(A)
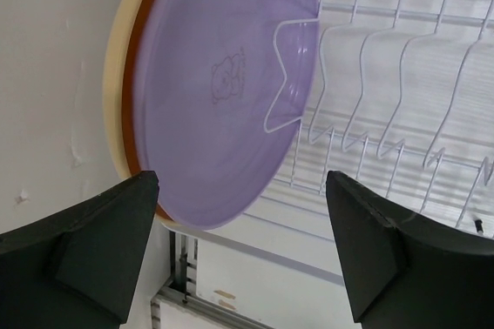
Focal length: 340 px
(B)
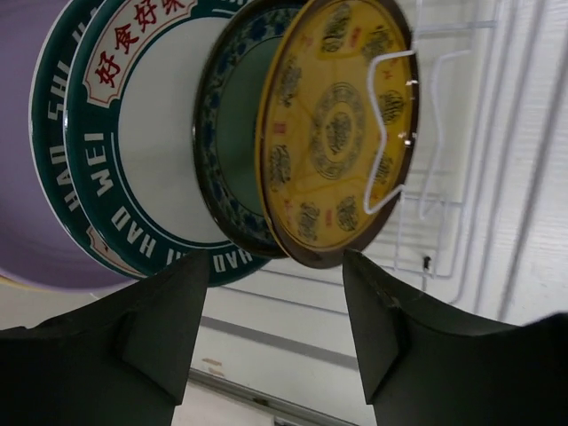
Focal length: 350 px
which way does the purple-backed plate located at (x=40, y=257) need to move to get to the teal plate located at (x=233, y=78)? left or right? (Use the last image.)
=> right
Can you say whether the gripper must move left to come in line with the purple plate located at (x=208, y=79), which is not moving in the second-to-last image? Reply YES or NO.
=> YES
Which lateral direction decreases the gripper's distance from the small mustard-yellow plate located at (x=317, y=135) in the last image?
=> right
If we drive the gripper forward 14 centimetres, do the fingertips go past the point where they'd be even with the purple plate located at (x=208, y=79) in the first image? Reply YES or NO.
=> YES
